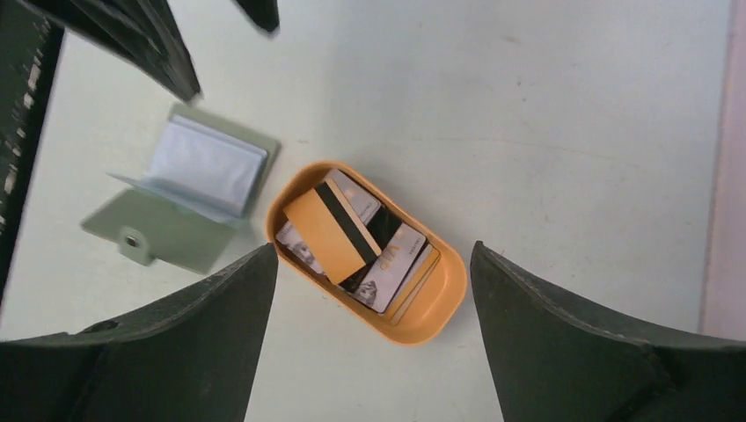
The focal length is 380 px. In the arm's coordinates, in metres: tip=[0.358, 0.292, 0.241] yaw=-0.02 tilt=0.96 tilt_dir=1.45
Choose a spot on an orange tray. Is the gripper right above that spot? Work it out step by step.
Orange tray: pixel (436, 302)
Going straight down, the gripper lands at: (342, 242)
Error right in the image ~ 0.095 m
Error up in the image ~ -0.062 m
Image right, in the arm's axes = (cos(yaw), sin(yaw)) = (cos(-0.02), sin(-0.02)) = (1.000, -0.020)
Image up, in the arm's axes = (-sin(yaw), cos(yaw)) = (0.020, 1.000)
Move = error right * image right + error up * image up = 0.095 * (1.000, -0.020) + (-0.062) * (0.020, 1.000) = (0.094, -0.064) m
New position = tip + move = (0.358, 0.292) + (0.094, -0.064) = (0.452, 0.228) m
Distance to move = sqrt(0.094**2 + (-0.064)**2) = 0.114 m
Lined up (within 0.02 m)? 0.114 >= 0.02, so no
